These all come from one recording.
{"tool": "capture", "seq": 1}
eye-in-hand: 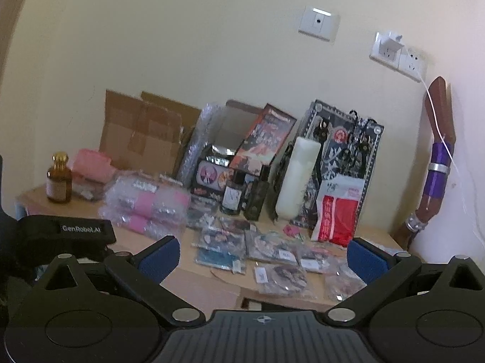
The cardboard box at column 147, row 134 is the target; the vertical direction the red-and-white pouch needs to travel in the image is up.
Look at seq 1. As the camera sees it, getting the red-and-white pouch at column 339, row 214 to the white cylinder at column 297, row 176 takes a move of 9.4 cm left, 8.4 cm up and 0.1 cm back.
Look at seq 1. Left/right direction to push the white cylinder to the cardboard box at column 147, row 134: left.
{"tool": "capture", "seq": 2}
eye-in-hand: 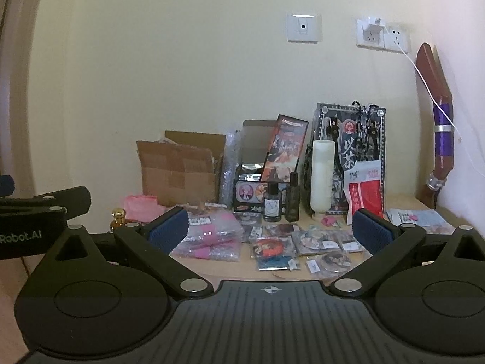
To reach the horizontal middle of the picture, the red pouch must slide left.
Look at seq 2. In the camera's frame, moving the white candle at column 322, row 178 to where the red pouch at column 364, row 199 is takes 10.1 cm right, 4.9 cm down and 0.1 cm forward.
